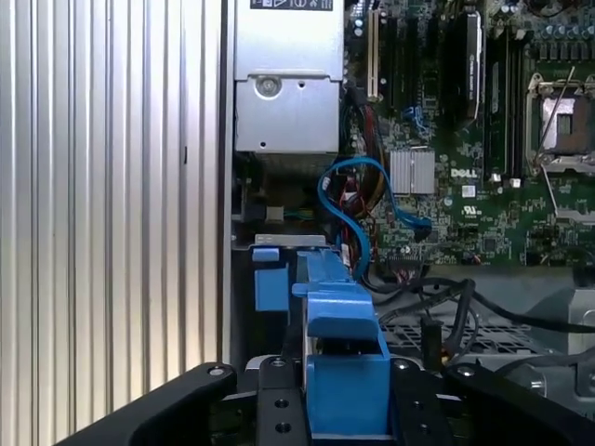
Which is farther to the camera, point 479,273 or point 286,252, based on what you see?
point 479,273

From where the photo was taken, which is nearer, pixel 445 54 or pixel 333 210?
pixel 333 210

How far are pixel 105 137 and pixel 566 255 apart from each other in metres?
0.491

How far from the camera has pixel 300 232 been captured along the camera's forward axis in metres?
0.315

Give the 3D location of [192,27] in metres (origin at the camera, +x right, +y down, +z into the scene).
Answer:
(-0.111, -0.214, 0.388)

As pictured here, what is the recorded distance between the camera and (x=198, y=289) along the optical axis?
0.386 m

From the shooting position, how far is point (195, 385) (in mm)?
103

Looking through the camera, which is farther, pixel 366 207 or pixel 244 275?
pixel 366 207

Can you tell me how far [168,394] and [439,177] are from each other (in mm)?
336

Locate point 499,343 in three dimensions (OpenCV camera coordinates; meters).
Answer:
(0.176, 0.100, 0.316)

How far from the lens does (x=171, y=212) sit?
0.387 metres

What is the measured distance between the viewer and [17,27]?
38.7 centimetres

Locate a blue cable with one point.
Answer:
(354, 161)

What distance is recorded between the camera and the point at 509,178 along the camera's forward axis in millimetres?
352

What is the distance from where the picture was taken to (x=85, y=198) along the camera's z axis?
15.14 inches

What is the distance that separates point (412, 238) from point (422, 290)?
5.4cm

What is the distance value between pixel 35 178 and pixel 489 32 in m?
0.488

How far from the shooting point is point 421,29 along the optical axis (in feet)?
1.187
